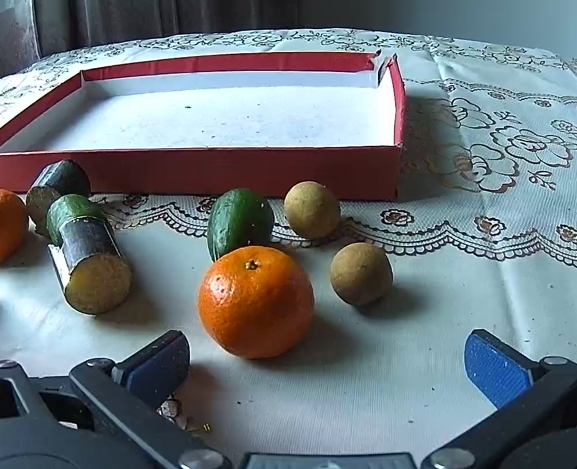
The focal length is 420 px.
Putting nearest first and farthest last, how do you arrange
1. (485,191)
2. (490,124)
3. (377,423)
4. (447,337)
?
(377,423) → (447,337) → (485,191) → (490,124)

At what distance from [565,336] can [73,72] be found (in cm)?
64.5

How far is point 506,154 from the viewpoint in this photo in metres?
0.281

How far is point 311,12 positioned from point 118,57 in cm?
89.2

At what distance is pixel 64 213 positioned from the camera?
0.197 m

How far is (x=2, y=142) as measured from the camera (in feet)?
0.978

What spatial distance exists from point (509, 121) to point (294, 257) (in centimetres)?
25.3

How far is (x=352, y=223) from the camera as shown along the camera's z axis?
228mm

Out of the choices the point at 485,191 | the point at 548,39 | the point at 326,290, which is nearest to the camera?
the point at 326,290

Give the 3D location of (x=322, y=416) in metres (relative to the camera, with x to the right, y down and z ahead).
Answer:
(0.011, 0.064, 0.140)

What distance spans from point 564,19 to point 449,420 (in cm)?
110.3

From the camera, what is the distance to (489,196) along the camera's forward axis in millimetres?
240

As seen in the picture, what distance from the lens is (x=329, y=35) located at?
0.581m

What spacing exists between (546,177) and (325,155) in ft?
0.537

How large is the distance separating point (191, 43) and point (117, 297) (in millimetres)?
517

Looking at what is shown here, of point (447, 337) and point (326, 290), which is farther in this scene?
point (326, 290)

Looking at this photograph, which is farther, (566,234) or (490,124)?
(490,124)

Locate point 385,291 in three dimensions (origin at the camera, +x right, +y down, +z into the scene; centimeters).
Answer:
(4.3, 2.6, 18.6)

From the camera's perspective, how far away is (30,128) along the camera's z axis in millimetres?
334

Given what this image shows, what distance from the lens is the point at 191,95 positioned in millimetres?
388

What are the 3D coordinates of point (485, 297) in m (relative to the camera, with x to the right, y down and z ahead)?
(0.089, 0.029, 0.179)

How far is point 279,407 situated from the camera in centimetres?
14.4

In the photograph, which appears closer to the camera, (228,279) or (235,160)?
(228,279)
